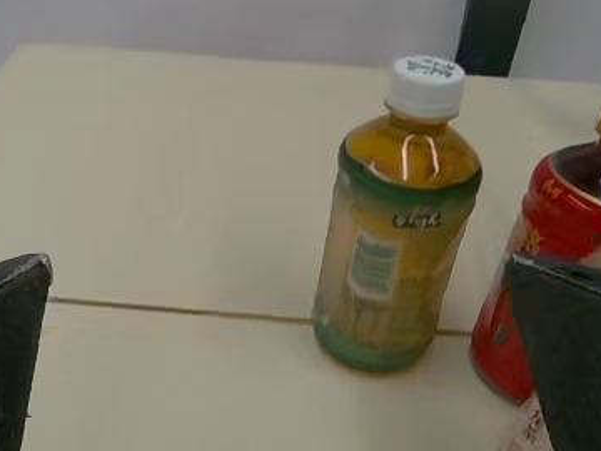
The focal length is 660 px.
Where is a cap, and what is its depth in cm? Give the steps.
Location: (424, 84)
Edge pixels: (390, 82), (461, 93)
Size in the image = √((461 − 390)² + (93 − 82)²) = 72 px
Real size ≈ 2.7 cm
Distance = focal length × real size / size in the image = 660 × 2.7 / 72 = 24.8 cm
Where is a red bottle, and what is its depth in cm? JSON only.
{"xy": [598, 192], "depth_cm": 25.4}
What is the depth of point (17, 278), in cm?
8.9
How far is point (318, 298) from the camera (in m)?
0.34
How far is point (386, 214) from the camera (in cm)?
26.8
